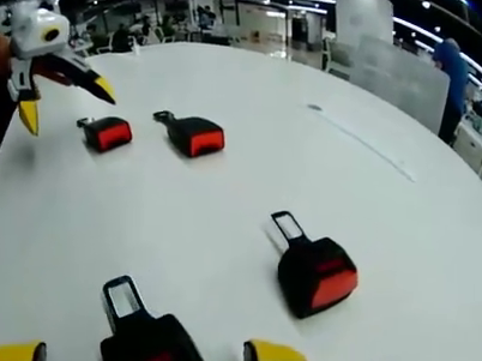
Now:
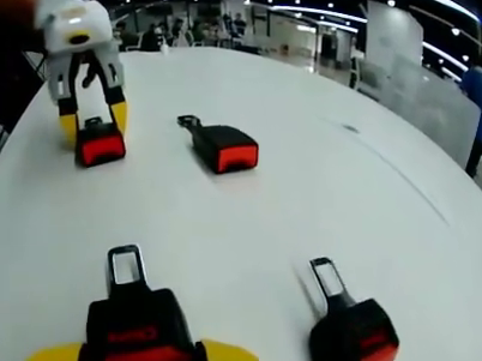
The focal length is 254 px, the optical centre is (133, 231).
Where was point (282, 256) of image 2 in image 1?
[249, 217]
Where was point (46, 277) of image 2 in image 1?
[54, 255]
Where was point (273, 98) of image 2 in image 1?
[241, 87]
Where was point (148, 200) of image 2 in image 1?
[132, 186]
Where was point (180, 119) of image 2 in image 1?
[155, 115]
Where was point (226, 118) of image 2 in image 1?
[196, 110]
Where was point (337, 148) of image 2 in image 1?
[301, 125]
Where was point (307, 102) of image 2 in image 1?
[273, 87]
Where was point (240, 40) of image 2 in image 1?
[209, 31]
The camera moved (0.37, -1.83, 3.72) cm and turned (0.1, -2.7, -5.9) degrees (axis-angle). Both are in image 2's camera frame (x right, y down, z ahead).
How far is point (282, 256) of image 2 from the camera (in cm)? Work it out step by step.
Match in image 1: (249, 217)
Lens distortion: too large to triangulate
Depth by eye ≈ 15.6 cm
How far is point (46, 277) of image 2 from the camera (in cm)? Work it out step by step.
Match in image 1: (54, 255)
Lens distortion: too large to triangulate
Depth by eye ≈ 16.9 cm
